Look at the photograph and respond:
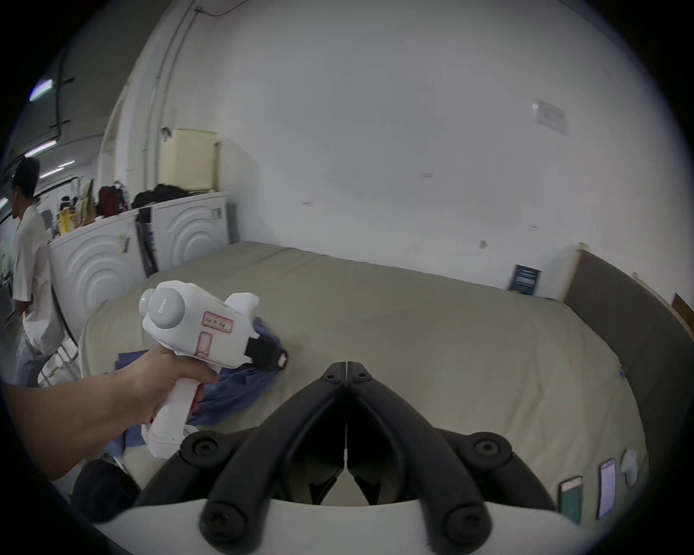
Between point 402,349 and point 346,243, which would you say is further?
point 346,243

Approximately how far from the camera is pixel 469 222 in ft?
2.789

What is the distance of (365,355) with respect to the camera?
0.446 meters

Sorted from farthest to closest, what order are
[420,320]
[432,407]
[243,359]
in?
1. [420,320]
2. [432,407]
3. [243,359]

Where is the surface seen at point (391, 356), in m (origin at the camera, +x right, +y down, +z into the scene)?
(0.102, 0.181, 0.443)

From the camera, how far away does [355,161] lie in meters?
0.939

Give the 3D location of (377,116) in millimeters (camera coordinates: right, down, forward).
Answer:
(152, -799, 805)

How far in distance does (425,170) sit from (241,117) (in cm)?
130.8

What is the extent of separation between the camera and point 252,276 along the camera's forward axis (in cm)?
78.8

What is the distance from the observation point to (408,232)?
0.980m

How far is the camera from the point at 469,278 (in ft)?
3.085

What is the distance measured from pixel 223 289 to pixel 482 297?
1018mm

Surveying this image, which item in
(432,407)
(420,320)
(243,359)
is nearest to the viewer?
(243,359)

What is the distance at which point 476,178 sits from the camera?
2.492 ft

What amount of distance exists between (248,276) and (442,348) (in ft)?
2.433

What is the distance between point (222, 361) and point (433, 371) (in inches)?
16.03

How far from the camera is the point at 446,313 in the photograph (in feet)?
2.004

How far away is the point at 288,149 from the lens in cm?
103.3

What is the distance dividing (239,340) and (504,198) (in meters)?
1.112

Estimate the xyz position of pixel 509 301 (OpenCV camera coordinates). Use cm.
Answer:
(69.6, 10.1, 69.7)

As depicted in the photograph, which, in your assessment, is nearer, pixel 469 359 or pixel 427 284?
pixel 469 359

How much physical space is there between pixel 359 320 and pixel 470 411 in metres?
0.366

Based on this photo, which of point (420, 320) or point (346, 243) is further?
point (346, 243)
